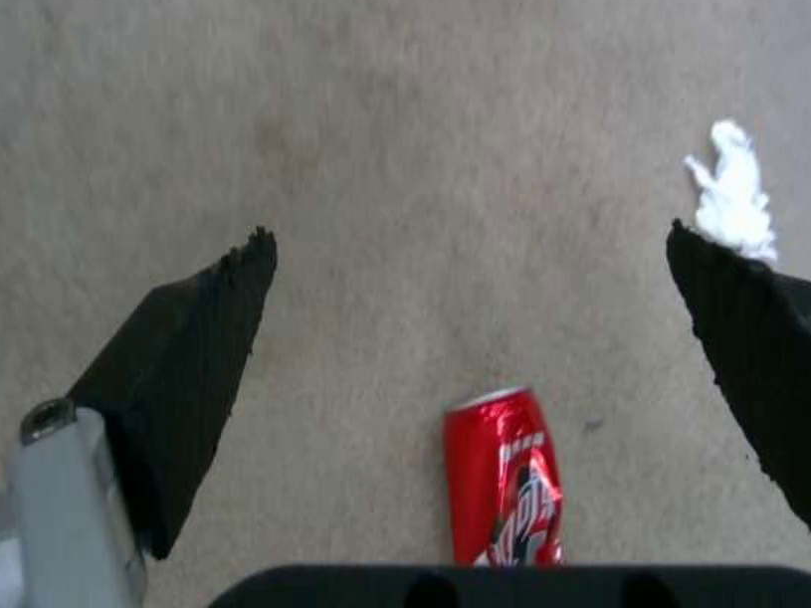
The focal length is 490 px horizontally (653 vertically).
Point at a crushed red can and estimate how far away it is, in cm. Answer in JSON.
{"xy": [504, 480], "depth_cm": 25.0}
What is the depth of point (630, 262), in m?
0.383
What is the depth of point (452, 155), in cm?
33.2
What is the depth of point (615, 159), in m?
0.405
